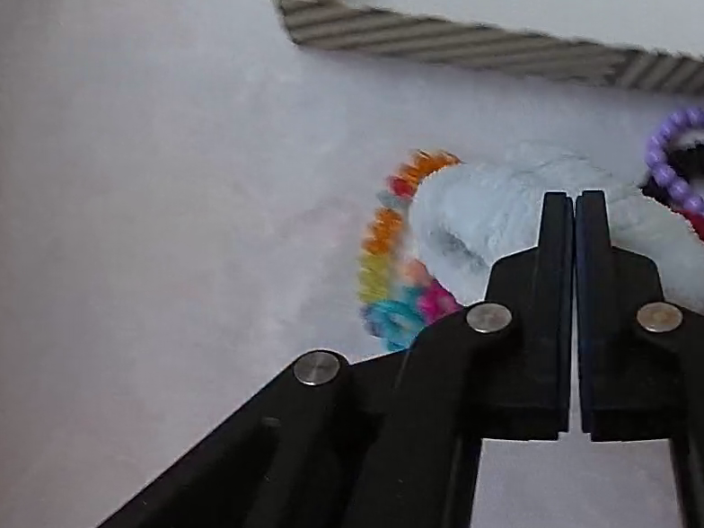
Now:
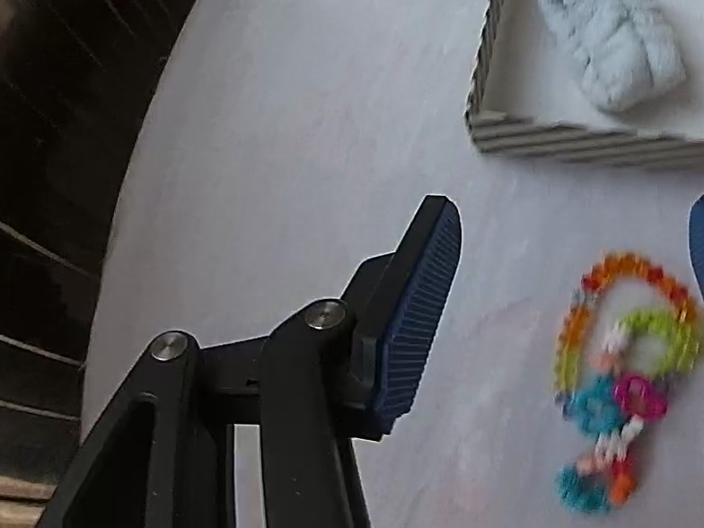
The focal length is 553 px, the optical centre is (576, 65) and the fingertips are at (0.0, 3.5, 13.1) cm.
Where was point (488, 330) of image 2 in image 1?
[295, 233]
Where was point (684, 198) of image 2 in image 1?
[504, 97]
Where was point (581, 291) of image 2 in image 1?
[389, 193]
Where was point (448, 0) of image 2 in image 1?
out of view
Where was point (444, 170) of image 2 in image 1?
[256, 61]
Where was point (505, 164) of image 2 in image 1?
[318, 57]
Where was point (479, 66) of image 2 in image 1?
out of view
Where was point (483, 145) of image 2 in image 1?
[296, 35]
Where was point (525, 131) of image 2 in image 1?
[334, 17]
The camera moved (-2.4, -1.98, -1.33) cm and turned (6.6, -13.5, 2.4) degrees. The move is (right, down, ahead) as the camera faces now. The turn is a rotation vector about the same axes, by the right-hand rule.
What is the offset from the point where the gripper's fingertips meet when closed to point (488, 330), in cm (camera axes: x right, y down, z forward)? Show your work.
Match in image 1: (295, 233)
Lens distortion: too large to triangulate
Depth by eye ~ 21.1 cm
Right of the camera ~ -3.7 cm
Down from the camera ~ 11.1 cm
From the fingertips = (right, down, depth) - fingertips = (-3.7, 11.1, 21.1) - (0.0, 3.5, 13.1) = (-3.7, 7.6, 8.0) cm
Between the fingers? no
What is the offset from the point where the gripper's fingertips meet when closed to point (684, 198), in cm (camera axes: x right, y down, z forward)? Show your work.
Match in image 1: (504, 97)
Lens distortion: too large to triangulate
Depth by eye ~ 25.1 cm
Right of the camera ~ 5.1 cm
Down from the camera ~ 6.2 cm
From the fingertips = (right, down, depth) - fingertips = (5.1, 6.2, 25.1) - (0.0, 3.5, 13.1) = (5.1, 2.7, 12.0) cm
Between the fingers? no
